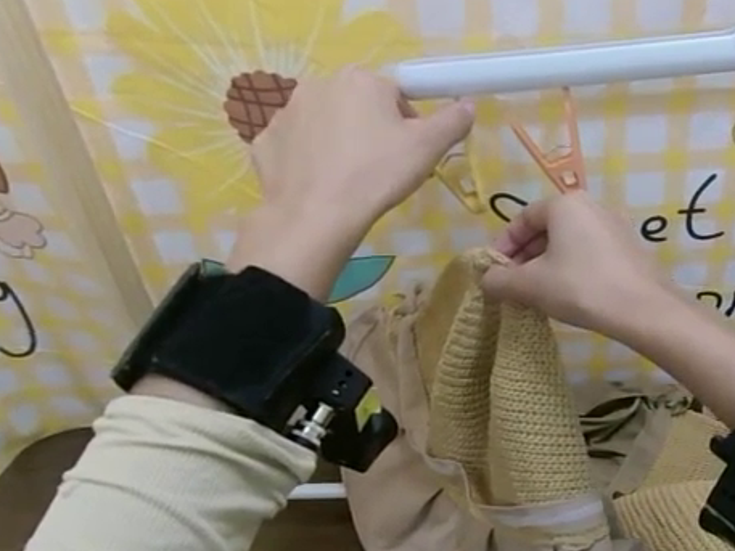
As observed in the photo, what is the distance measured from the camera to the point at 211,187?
0.550 m

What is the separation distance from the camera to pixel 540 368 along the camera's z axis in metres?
0.373

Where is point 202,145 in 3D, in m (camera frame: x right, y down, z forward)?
(-0.095, -0.084, 0.536)

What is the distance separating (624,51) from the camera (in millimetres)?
386

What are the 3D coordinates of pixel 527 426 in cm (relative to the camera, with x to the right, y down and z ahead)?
(7.6, 8.0, 37.1)

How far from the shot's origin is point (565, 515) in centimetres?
36.4

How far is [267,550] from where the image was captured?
554 mm

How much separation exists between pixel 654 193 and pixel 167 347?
35.2cm

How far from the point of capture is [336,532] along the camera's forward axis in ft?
1.825

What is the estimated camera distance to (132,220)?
57.2 centimetres

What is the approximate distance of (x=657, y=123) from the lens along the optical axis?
0.480 meters

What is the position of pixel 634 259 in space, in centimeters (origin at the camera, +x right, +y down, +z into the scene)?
(11.3, -0.9, 32.6)

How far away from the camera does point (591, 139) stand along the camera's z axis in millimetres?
487
